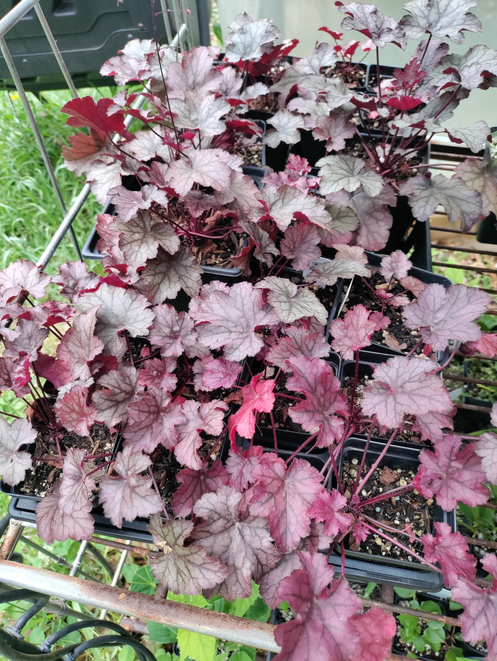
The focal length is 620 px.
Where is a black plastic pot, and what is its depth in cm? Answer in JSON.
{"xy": [379, 562], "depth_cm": 51.9}
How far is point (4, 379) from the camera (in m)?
0.56
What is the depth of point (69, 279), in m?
0.61
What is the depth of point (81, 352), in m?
0.54
